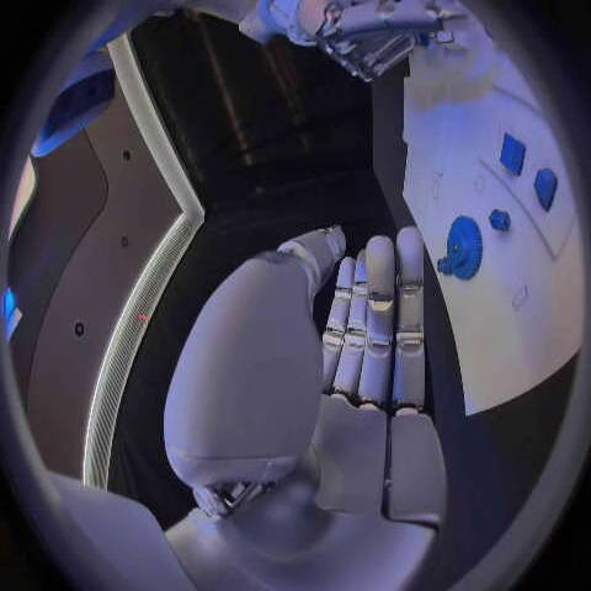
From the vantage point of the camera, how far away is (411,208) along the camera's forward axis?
0.293 m

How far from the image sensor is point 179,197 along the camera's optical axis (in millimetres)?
1411

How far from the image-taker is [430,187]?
0.199 m

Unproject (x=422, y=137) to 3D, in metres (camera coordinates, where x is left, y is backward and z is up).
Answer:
(-0.207, -0.181, 0.208)

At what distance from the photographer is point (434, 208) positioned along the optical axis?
7.88 inches

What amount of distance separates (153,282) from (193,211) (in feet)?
2.588

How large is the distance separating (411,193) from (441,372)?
285mm

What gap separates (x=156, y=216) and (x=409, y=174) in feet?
6.390

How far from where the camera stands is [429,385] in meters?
0.239

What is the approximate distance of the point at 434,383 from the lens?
0.735 ft

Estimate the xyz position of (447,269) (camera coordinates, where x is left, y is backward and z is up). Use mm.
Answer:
(-195, -164, 27)

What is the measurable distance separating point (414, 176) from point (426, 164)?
0.204 ft

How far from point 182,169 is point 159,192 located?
379 millimetres

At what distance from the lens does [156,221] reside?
124.6 centimetres

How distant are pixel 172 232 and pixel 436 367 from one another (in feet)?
6.464

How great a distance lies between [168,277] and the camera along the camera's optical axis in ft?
4.155

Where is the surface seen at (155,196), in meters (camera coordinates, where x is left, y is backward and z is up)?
(1.424, -1.204, 0.792)

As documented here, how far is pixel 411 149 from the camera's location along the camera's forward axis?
232 millimetres
